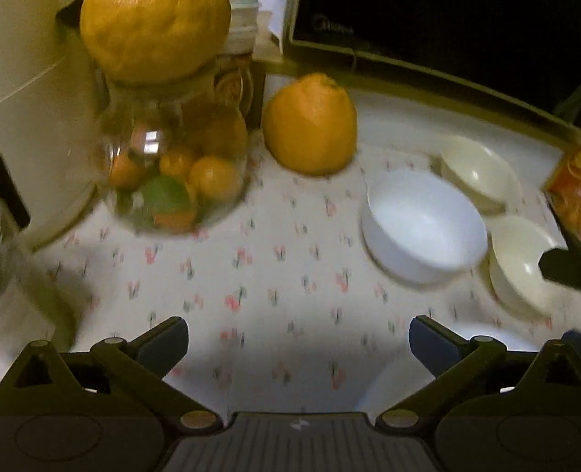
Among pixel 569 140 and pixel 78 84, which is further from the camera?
pixel 569 140

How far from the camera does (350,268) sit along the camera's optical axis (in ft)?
0.888

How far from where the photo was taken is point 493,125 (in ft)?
1.246

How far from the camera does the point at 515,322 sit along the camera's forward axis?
0.837ft

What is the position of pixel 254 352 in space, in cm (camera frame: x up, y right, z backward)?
(-7.5, -2.3, -21.2)

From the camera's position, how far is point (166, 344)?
0.359 ft

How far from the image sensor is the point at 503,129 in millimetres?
381

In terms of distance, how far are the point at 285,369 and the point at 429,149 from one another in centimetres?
33.9

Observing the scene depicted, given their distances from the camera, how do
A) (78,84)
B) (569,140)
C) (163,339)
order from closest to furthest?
(163,339) < (78,84) < (569,140)

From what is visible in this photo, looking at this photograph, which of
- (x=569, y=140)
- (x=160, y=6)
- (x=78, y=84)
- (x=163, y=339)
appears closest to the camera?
(x=163, y=339)

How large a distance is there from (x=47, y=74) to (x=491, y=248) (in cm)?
36.8

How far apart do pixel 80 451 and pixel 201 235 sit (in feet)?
0.752

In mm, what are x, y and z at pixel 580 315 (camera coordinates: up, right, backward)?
(-86, 313, -263)

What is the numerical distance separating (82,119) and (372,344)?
281 mm

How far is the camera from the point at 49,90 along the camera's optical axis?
176 millimetres

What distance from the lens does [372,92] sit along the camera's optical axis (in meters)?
0.366

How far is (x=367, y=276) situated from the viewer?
0.268m

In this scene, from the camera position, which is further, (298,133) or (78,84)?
(298,133)

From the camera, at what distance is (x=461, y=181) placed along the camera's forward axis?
31.6 centimetres

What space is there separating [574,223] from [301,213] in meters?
0.563

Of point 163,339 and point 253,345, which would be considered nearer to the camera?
point 163,339

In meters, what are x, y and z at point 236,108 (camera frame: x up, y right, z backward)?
(0.105, -0.045, -0.267)

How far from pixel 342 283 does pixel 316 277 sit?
21 millimetres
